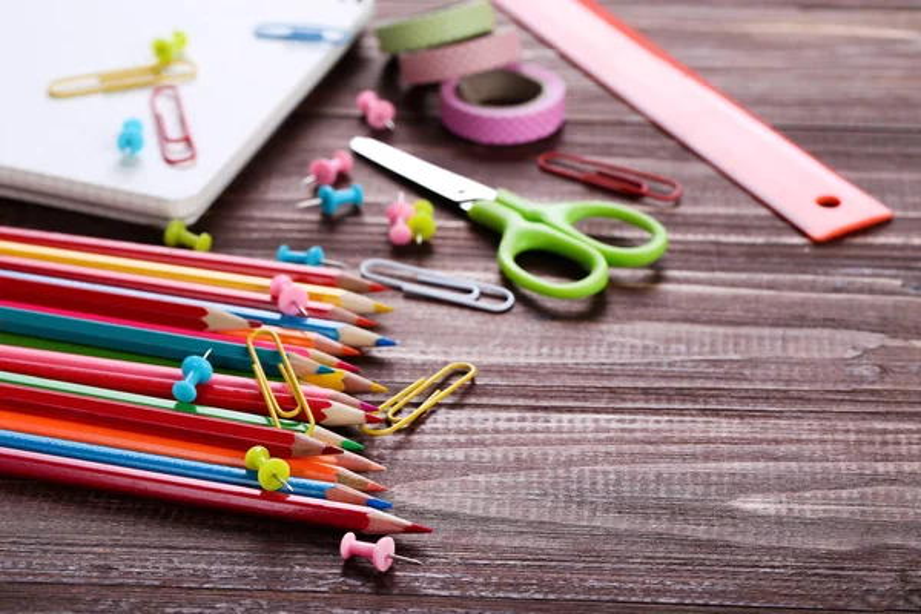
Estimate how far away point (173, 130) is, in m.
0.809
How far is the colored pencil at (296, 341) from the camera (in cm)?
72.3
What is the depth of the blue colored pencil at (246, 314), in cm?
73.3
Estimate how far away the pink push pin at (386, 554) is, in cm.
67.0
